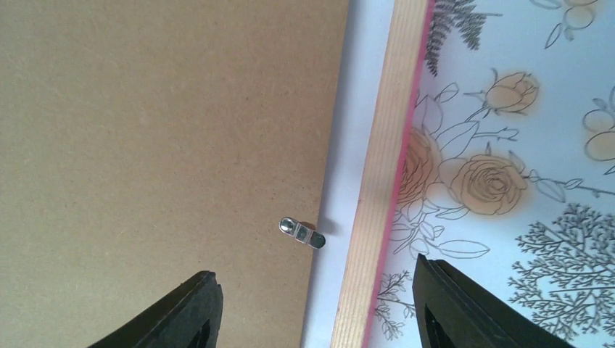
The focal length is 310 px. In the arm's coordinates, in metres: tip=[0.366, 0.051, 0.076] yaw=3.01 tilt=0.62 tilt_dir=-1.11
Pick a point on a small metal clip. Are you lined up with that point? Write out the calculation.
Small metal clip: pixel (299, 232)
Spot straight below the gripper: (356, 257)
Error right in the picture ≈ -0.029 m
Error up in the picture ≈ 0.009 m
Picture right, in the arm's axes = (cos(yaw), sin(yaw)) = (cos(3.01), sin(3.01)) = (-0.991, 0.131)
Picture up, in the arm's axes = (-sin(yaw), cos(yaw)) = (-0.131, -0.991)
Move = error right * picture right + error up * picture up = -0.029 * (-0.991, 0.131) + 0.009 * (-0.131, -0.991) = (0.028, -0.013) m
New position = tip + move = (0.366, 0.051) + (0.028, -0.013) = (0.394, 0.038) m
Distance to move = sqrt(0.028^2 + (-0.013)^2) = 0.031 m
Lined up (within 0.02 m)? 0.031 >= 0.02, so no
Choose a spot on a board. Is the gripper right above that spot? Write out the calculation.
Board: pixel (404, 54)
Spot straight below the gripper: (356, 257)
Error right in the picture ≈ 0.024 m
Error up in the picture ≈ 0.087 m
Picture right, in the arm's axes = (cos(yaw), sin(yaw)) = (cos(3.01), sin(3.01)) = (-0.991, 0.131)
Picture up, in the arm's axes = (-sin(yaw), cos(yaw)) = (-0.131, -0.991)
Move = error right * picture right + error up * picture up = 0.024 * (-0.991, 0.131) + 0.087 * (-0.131, -0.991) = (-0.035, -0.083) m
New position = tip + move = (0.366, 0.051) + (-0.035, -0.083) = (0.331, -0.032) m
Distance to move = sqrt((-0.035)^2 + (-0.083)^2) = 0.090 m
Lined up (within 0.02 m)? 0.090 >= 0.02, so no
